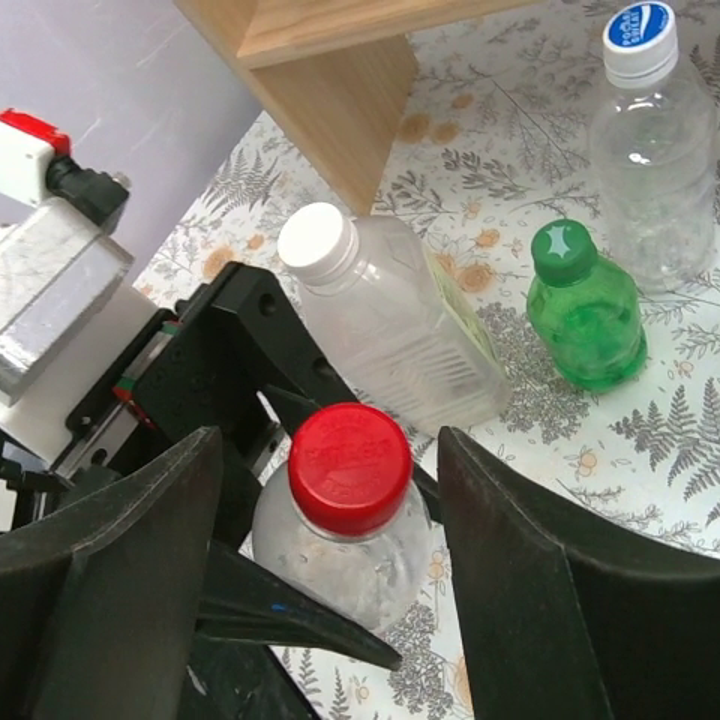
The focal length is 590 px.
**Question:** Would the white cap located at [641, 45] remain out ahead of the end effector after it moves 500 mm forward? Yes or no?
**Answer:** no

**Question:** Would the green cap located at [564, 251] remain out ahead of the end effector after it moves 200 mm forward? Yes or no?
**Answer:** no

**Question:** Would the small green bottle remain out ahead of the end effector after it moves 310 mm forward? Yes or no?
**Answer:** no

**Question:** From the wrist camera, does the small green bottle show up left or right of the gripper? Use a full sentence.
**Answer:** Relative to the end effector, the small green bottle falls on the right.

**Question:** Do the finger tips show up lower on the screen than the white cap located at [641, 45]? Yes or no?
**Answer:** Yes.

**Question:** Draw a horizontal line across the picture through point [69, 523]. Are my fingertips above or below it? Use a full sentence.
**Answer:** In the picture, the fingertips are above point [69, 523].

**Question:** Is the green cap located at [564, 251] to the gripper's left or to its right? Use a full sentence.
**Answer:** With respect to the fingers, the green cap located at [564, 251] is located on the right.

